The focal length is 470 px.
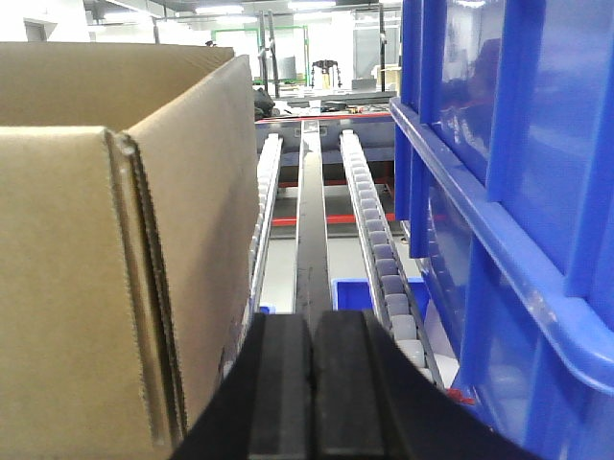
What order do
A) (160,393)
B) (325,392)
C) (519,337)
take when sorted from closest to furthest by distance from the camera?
(325,392) < (160,393) < (519,337)

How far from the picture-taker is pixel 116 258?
0.533 feet

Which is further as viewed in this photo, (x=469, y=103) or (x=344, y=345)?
(x=469, y=103)

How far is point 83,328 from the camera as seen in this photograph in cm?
17.4

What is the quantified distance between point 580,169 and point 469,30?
17.1 cm

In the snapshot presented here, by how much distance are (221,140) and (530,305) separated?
0.191 meters

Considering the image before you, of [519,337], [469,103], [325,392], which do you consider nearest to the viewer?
[325,392]

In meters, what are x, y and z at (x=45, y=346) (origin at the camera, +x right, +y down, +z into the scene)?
(-0.097, 0.050, 0.178)

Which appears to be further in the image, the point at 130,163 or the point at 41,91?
the point at 41,91

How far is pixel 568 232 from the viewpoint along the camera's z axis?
0.688 ft

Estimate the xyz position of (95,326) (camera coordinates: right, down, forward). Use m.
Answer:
(-0.077, 0.041, 0.173)

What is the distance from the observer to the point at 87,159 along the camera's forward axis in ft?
0.481

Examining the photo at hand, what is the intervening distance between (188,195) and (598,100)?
17.3 centimetres

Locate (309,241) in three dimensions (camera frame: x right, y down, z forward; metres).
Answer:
(0.003, 0.033, 0.584)

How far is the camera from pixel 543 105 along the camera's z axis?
23.2 centimetres

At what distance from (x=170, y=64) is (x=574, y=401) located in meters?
0.373

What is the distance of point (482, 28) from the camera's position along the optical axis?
1.002ft

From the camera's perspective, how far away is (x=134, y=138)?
0.160 metres

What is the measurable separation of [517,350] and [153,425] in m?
0.198

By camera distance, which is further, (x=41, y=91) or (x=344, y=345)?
(x=41, y=91)

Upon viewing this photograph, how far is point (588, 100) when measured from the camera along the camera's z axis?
0.626 feet

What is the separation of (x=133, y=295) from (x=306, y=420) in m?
0.117

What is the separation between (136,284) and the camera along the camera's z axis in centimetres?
17.2
